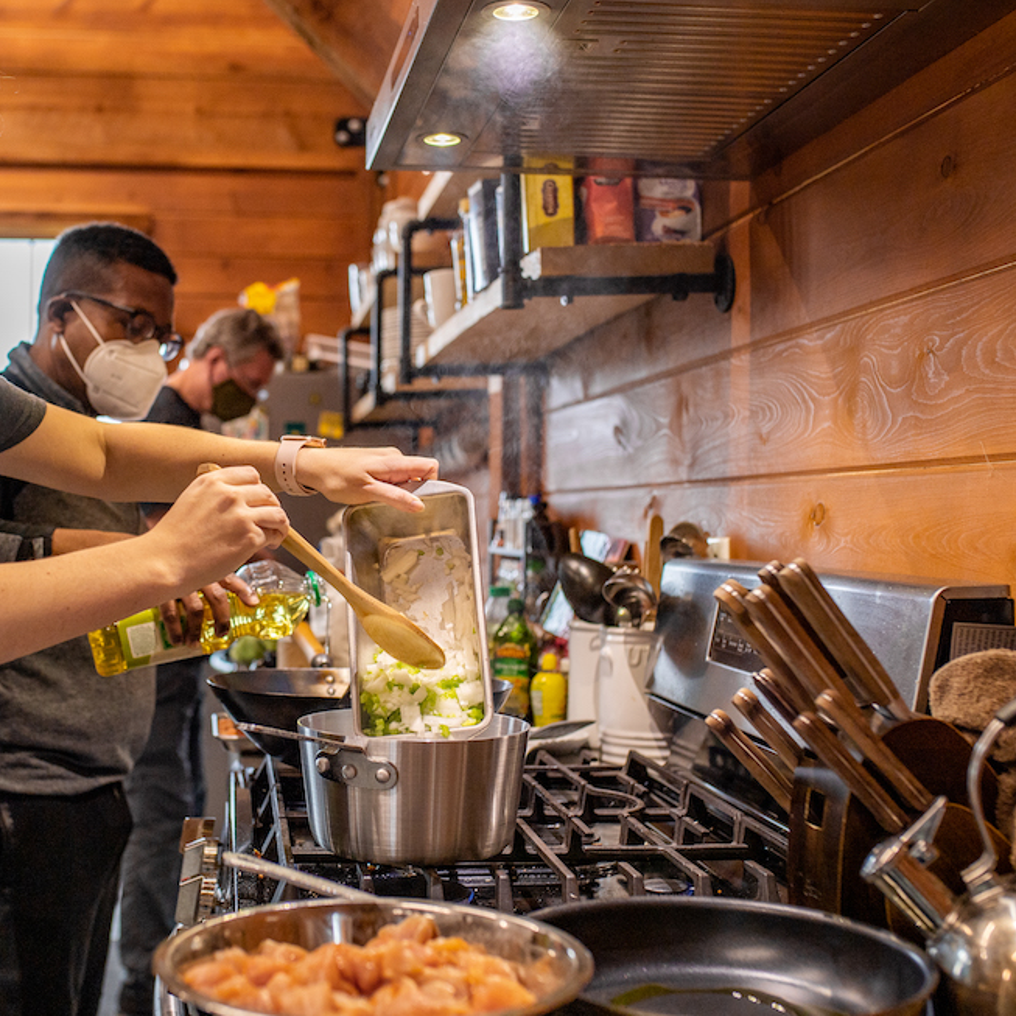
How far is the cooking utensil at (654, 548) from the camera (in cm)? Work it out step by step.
Edge pixels: (658, 515), (653, 592)
True size ≈ 14.8 cm
Apparent size = √((658 − 653)² + (592 − 515)²) = 77 px
Focal length ≈ 1110 px
Distance from the camera = focal length × true size ÷ apparent size = 1110 × 14.8 ÷ 77 = 213.4 cm
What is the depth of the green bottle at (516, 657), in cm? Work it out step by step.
Edge pixels: (519, 598), (507, 712)
True size ≈ 23.4 cm
Apparent size = √((519 − 507)² + (712 − 598)²) = 115 px
Distance from the camera = focal length × true size ÷ apparent size = 1110 × 23.4 ÷ 115 = 225.9 cm
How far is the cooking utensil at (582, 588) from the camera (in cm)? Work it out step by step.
Edge pixels: (582, 554), (582, 620)
True size ≈ 11.9 cm
Apparent size = 620 − 554 = 66 px
Distance from the camera = focal length × true size ÷ apparent size = 1110 × 11.9 ÷ 66 = 200.1 cm
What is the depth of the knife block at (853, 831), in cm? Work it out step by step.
Edge pixels: (791, 801), (977, 855)
True size ≈ 16.3 cm
Apparent size = √((977 − 791)² + (855 − 801)²) = 194 px
Distance from the camera = focal length × true size ÷ apparent size = 1110 × 16.3 ÷ 194 = 93.3 cm
